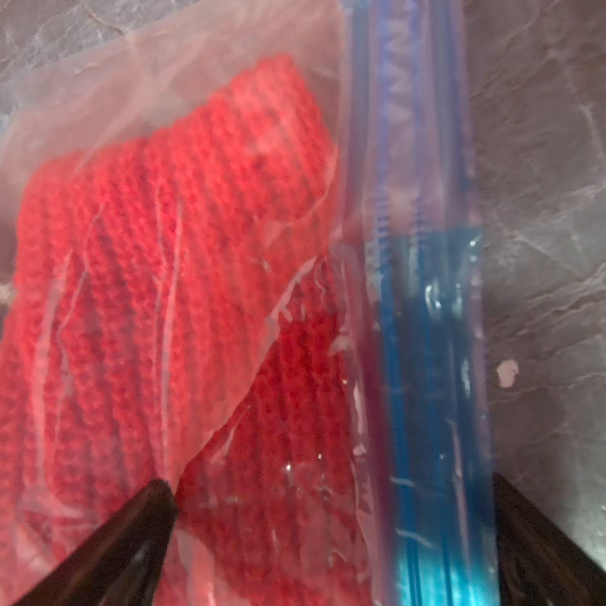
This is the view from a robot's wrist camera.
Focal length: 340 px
What lateral correction lines the TCP up with the red knit at (171, 228)? Answer in centimetres.
left: 4.2
Point the gripper at the red knit at (171, 228): going by the camera picture, up or down?
up
In the approach direction, what's the distance between the fingertips and the red knit at (171, 228)? Answer in centimetres. Digits only.
2.8
